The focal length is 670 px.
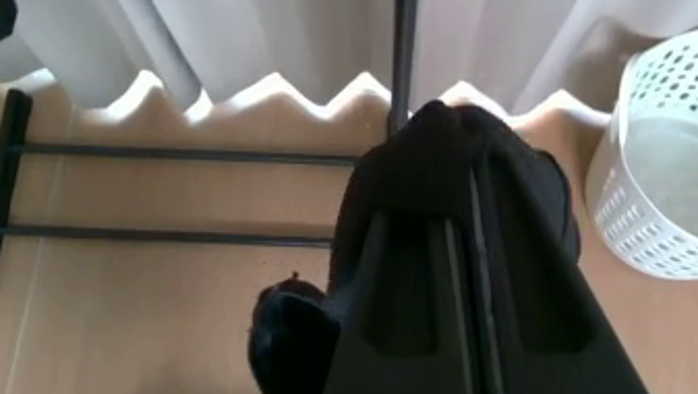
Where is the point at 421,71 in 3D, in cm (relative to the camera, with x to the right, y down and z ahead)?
(13.2, -22.3, 118.8)

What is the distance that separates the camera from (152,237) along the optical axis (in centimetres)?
130.0

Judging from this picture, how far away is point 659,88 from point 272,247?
2.553ft

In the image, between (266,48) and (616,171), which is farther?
(266,48)

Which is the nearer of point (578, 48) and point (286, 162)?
point (578, 48)

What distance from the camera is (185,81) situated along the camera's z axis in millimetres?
1258

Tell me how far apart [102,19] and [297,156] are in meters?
0.42

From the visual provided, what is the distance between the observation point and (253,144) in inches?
53.54

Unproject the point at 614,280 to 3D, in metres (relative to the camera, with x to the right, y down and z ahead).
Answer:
(0.505, 0.159, 1.251)

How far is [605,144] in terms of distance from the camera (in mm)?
1151

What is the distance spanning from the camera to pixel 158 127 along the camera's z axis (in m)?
1.38

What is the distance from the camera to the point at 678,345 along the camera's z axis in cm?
121.3

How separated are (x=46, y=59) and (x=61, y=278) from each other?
0.40 m

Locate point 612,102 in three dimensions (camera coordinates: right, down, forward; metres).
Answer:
(0.517, -0.185, 1.281)

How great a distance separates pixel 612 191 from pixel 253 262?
65.7 centimetres

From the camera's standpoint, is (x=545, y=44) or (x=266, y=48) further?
(x=266, y=48)

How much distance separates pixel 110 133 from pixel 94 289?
30.9 centimetres

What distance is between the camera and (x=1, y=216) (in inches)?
52.16

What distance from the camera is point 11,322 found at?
1.28 metres

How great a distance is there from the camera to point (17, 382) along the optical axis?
1.25 metres

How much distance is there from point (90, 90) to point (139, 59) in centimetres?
11.5
